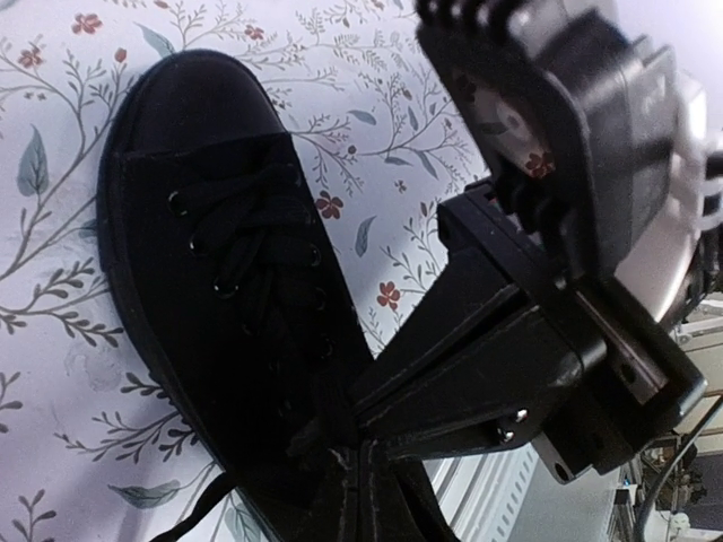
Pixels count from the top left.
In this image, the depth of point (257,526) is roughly 0.138 metres.
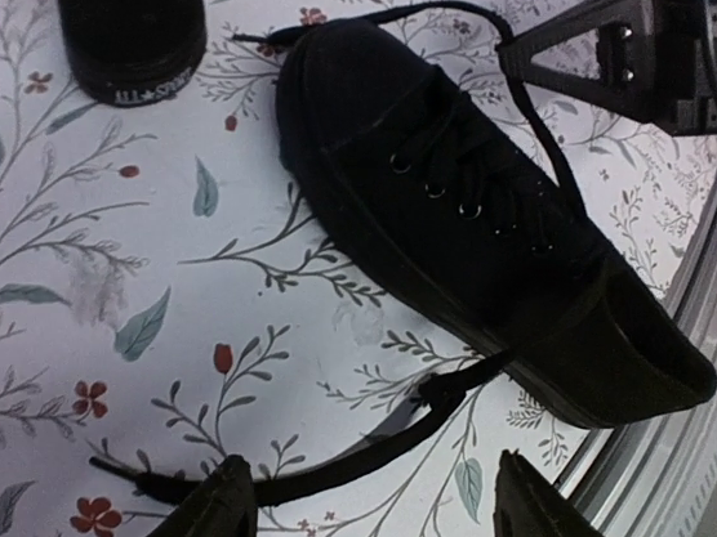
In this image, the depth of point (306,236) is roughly 0.183 metres.
